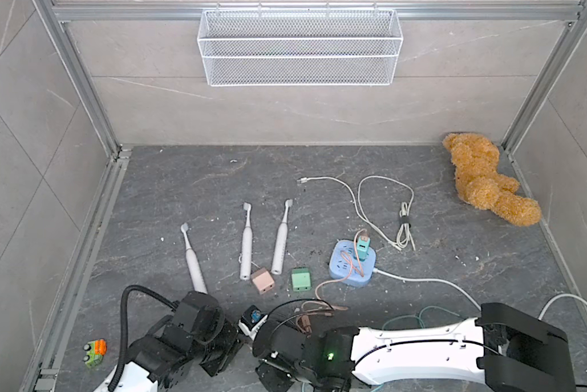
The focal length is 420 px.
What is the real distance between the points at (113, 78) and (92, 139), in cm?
20.3
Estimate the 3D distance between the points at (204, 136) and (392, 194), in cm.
57.4
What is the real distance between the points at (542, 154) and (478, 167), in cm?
22.2
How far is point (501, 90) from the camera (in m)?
1.119
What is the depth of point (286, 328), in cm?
61.4
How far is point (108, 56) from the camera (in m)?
1.038
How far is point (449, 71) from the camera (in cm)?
107.7
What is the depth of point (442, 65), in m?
1.065
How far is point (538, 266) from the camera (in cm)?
98.9
